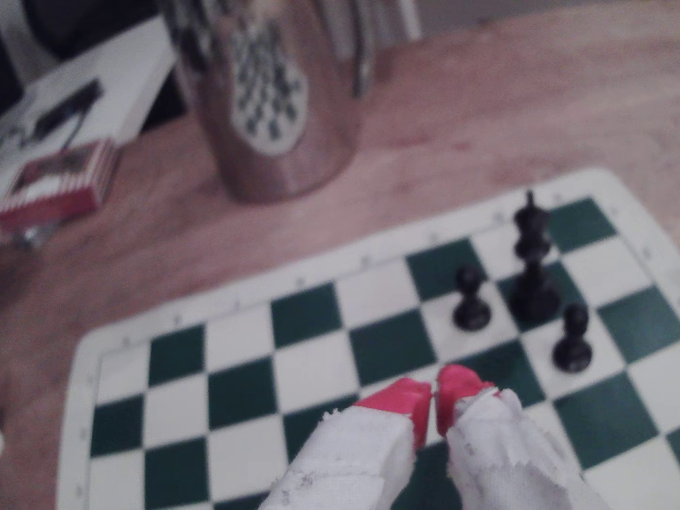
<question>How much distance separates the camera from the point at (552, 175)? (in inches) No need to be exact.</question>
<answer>The camera is 13 in from the point at (552, 175).</answer>
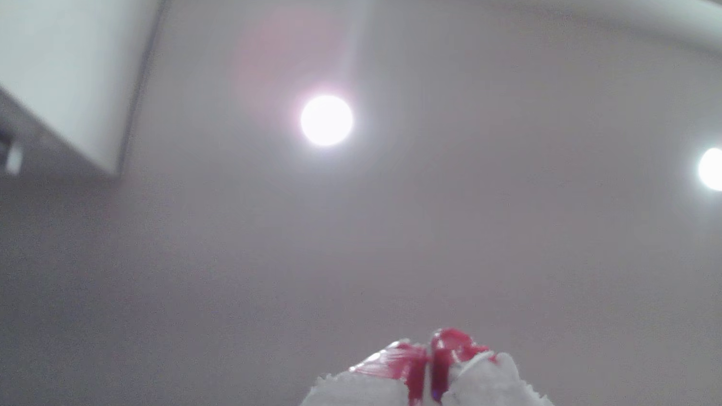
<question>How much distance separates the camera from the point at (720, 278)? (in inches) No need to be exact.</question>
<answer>The camera is 47 in from the point at (720, 278).</answer>
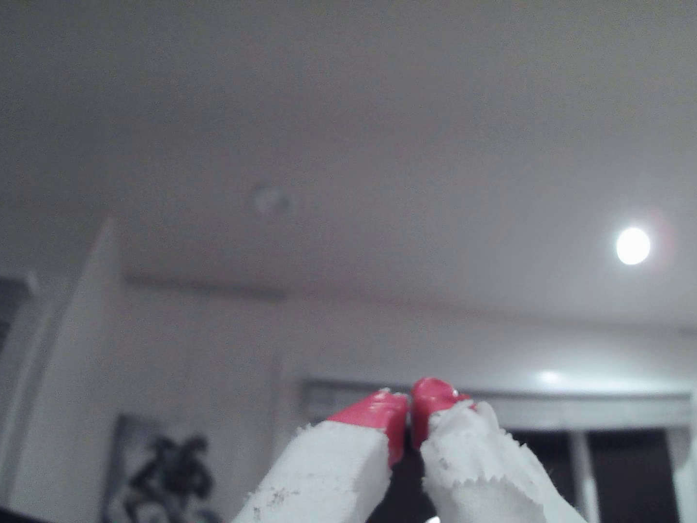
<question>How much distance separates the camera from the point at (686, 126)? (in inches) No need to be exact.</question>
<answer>The camera is 54 in from the point at (686, 126).</answer>
